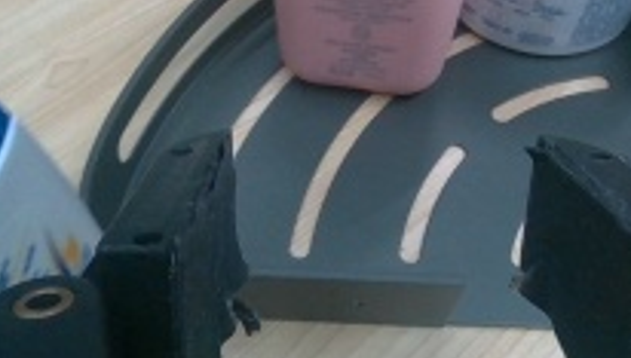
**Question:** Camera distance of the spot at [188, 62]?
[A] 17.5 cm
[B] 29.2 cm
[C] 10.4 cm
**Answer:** [B]

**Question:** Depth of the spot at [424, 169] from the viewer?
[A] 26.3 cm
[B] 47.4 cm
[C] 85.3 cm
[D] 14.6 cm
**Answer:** [A]

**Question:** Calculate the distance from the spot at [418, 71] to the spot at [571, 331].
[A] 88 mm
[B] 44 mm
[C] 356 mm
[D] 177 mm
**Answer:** [D]

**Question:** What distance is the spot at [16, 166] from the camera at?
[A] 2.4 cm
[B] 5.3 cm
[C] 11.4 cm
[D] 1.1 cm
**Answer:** [C]

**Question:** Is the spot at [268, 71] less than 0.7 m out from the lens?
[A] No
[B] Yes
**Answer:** [B]

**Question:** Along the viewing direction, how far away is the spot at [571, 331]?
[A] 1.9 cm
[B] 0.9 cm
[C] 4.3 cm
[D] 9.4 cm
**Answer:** [D]

